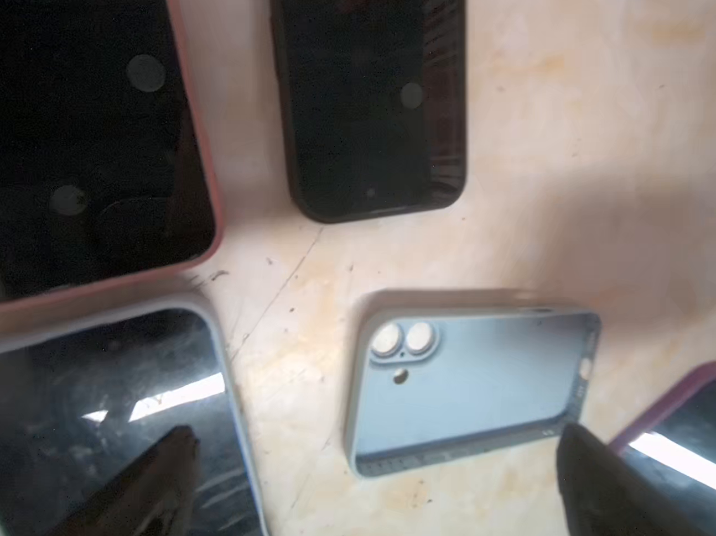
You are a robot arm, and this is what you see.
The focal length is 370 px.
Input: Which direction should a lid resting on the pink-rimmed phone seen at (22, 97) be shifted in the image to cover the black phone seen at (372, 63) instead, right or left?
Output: right
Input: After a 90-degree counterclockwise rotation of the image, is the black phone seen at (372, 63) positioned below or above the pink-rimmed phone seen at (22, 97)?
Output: above
